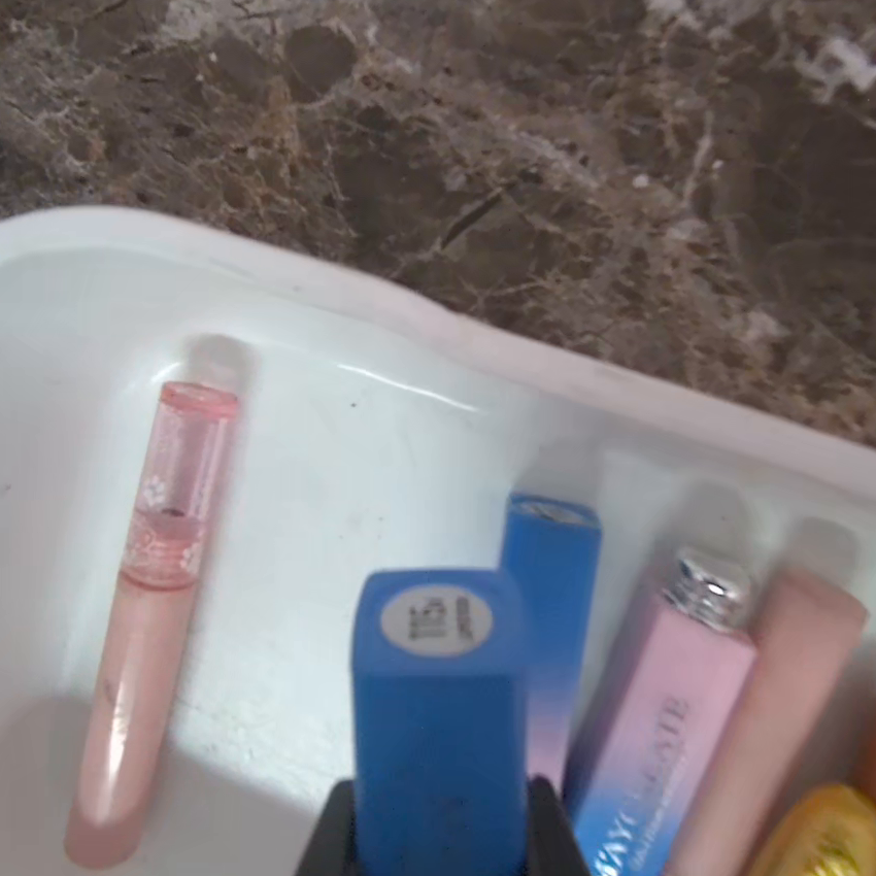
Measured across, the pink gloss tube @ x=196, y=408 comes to 0.017 meters.
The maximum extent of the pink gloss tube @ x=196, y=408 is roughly 0.106 meters.
